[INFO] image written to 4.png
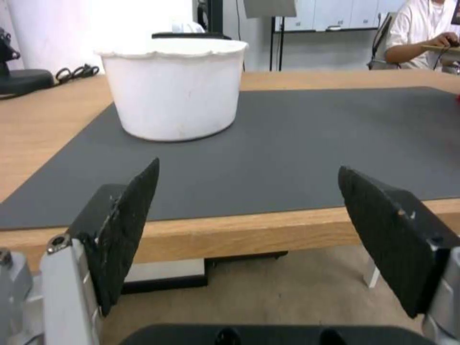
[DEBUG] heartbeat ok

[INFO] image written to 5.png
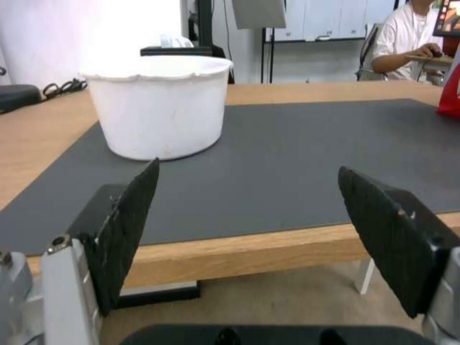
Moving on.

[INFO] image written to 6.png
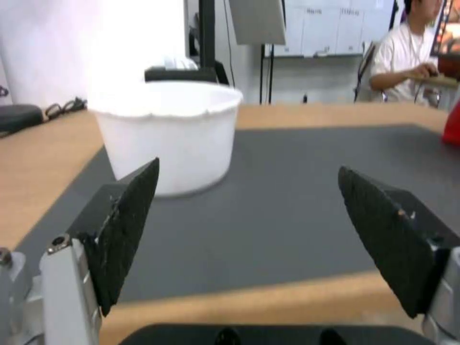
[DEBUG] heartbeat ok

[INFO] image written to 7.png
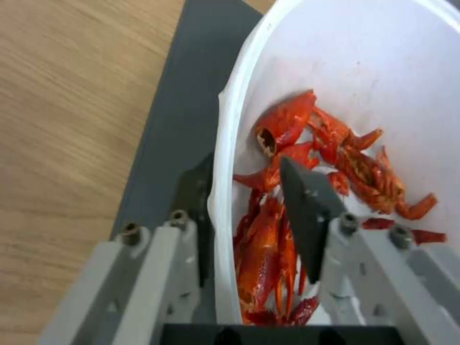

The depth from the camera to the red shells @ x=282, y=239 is 15.0 cm.
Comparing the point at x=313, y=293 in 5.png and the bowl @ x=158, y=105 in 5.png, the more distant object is the point at x=313, y=293 in 5.png.
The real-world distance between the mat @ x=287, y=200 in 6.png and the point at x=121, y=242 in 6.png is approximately 27.3 cm.
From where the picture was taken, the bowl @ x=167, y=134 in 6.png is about 28.9 cm away.
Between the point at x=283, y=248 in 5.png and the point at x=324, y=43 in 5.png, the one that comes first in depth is the point at x=283, y=248 in 5.png.
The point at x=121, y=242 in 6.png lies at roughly 9.2 cm from the camera.
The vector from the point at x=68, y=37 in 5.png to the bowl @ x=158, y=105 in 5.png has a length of 63.3 cm.
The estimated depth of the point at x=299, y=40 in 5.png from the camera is 278.0 cm.
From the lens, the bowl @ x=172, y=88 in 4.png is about 30.0 cm away.
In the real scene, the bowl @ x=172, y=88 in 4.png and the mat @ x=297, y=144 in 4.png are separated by 18.4 cm, point to point.
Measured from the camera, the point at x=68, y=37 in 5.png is 71.7 cm away.
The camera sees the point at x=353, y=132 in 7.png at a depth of 19.6 cm.
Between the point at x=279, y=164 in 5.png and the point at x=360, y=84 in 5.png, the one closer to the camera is the point at x=279, y=164 in 5.png.
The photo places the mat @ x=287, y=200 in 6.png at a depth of 33.4 cm.
